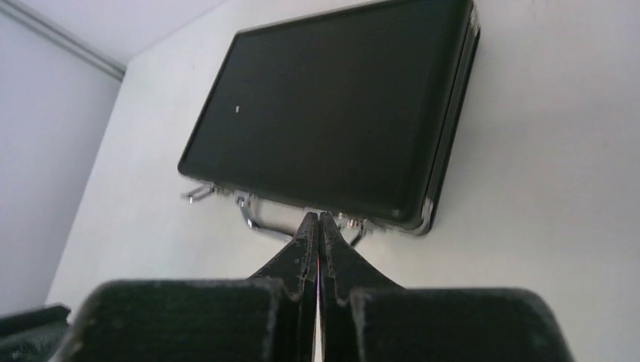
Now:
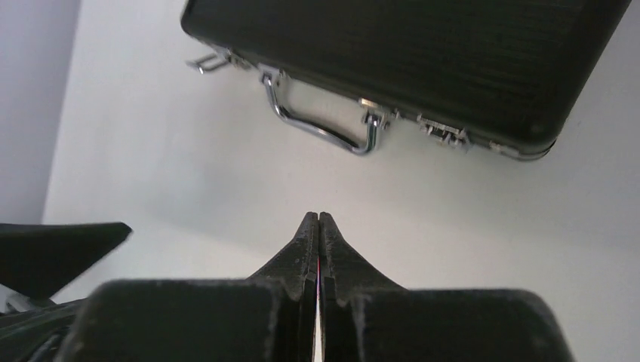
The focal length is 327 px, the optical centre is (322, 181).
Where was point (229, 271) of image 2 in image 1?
hidden
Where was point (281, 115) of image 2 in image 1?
[252, 227]
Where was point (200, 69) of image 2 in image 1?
[190, 199]
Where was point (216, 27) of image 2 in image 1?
[204, 169]
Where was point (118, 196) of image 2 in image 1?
hidden
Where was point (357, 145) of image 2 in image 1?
hidden
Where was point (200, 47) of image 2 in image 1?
[193, 184]
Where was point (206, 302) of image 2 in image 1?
on the gripper
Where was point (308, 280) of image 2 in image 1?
on the gripper
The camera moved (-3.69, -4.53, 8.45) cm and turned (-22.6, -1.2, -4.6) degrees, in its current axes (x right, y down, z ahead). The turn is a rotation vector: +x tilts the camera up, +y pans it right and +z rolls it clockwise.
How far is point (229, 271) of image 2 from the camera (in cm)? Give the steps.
Match in image 1: hidden, so can't triangulate
Depth by eye ≈ 30.3 cm
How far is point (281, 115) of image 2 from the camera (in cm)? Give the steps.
Match in image 1: (252, 227)
Lens distortion: small
Without the rotation = (252, 227) rotated by (22.6, 1.2, 4.6) degrees = (259, 90)
Shift in y = 90 - 115 = -25 px
Pixels from centre = 90 - 181 = -91 px
Depth = (focal length * move down - pixels from centre * move ahead) / shift = (327 * (-4.53) - (-91) * 8.45) / (-25) = (-1481.31 - (-768.95)) / (-25) = -712.36 / (-25) = 28.5 cm
